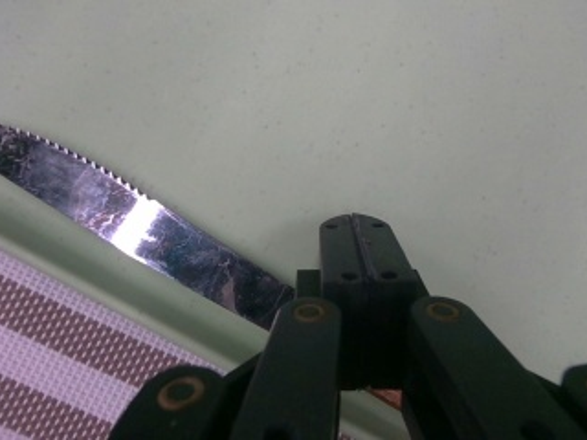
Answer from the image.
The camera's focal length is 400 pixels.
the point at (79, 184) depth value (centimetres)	11.8
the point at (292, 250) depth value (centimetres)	10.3
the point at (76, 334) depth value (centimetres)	11.3
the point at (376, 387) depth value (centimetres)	7.8
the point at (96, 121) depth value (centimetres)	11.8
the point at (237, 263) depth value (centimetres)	11.1
